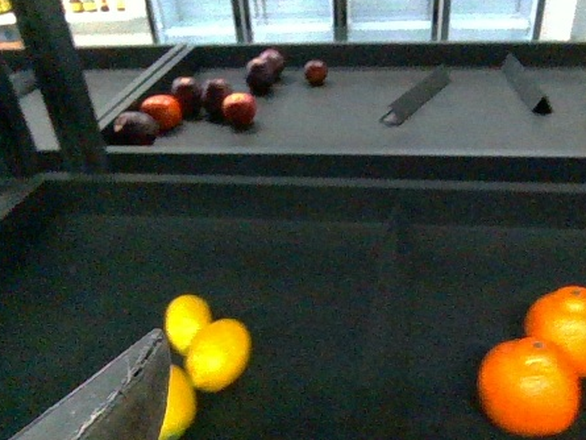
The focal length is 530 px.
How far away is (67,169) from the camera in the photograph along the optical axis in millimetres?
983

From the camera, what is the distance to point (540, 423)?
0.448 metres

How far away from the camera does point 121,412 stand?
8.1 cm

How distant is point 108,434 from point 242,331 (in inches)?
21.17

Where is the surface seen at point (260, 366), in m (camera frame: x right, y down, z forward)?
(-0.038, 0.174, 0.621)

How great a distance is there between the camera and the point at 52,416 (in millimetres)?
76

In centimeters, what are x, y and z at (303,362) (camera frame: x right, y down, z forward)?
(1.3, 17.3, 63.0)

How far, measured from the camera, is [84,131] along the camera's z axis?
951 millimetres

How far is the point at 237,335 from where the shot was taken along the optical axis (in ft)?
1.948

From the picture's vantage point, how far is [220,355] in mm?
569

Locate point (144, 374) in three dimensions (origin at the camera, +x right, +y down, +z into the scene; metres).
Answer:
(-0.024, 0.025, 0.088)

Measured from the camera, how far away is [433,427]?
519 millimetres

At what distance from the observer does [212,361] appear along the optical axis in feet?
1.848
